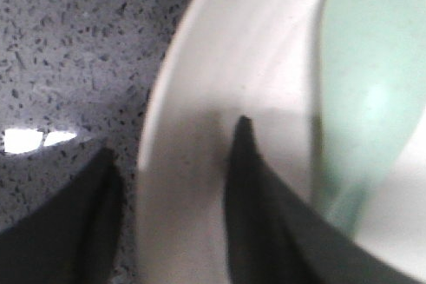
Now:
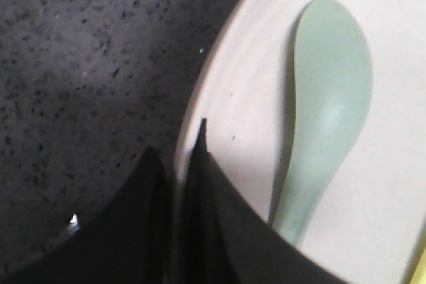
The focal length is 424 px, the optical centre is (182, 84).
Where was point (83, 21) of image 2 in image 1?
out of view
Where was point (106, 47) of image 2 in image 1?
out of view
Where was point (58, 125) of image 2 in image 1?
[64, 74]
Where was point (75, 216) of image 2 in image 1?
hidden
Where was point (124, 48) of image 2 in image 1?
out of view
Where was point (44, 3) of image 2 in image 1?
out of view
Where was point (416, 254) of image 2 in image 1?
out of view
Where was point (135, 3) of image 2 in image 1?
out of view
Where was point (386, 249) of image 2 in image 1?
out of view
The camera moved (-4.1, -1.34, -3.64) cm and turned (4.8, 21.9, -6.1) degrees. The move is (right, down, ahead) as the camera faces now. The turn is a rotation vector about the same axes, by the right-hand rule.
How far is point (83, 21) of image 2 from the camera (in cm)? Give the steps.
Same point in image 1: out of view, so can't triangulate
Estimated depth ≈ 15.0 cm
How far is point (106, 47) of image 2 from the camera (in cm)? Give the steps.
Same point in image 1: out of view, so can't triangulate
Estimated depth ≈ 15.3 cm
